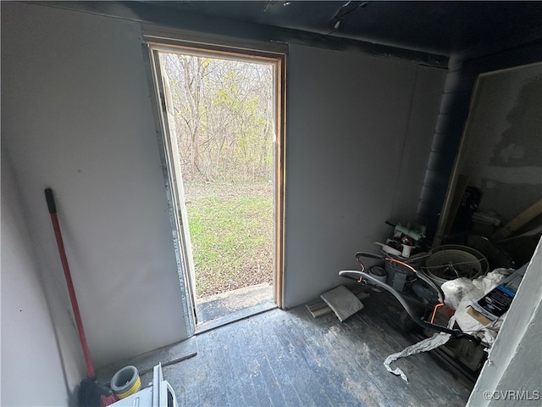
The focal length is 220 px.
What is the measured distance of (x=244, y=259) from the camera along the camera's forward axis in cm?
262

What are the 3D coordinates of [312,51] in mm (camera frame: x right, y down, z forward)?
(269, -977, 1391)

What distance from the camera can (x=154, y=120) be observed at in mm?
1171

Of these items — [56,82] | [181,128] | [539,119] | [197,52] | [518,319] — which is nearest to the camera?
[518,319]

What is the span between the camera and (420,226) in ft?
6.79

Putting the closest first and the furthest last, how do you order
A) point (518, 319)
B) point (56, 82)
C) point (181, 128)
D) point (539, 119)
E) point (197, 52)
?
point (518, 319)
point (56, 82)
point (197, 52)
point (539, 119)
point (181, 128)

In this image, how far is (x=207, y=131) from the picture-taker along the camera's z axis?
3842 mm

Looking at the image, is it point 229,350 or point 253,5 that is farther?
point 229,350

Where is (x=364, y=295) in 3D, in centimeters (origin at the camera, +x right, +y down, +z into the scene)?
(90, 88, 208)

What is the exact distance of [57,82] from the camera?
0.97 meters

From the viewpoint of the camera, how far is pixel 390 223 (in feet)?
7.05

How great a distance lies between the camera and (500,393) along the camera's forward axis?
1.67ft

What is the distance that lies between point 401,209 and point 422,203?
0.27 m

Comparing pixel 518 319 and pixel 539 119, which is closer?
pixel 518 319

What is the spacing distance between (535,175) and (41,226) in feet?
10.3

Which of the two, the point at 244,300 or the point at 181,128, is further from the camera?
the point at 181,128

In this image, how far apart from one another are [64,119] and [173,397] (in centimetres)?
151

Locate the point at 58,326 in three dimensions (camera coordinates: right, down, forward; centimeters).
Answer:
(-113, 66, 116)

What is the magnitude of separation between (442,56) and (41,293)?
126 inches

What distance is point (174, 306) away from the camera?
1529 mm

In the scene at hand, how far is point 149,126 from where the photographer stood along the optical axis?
1171 mm

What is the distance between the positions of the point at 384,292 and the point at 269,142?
9.66ft

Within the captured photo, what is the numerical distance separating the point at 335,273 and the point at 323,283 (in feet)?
0.52
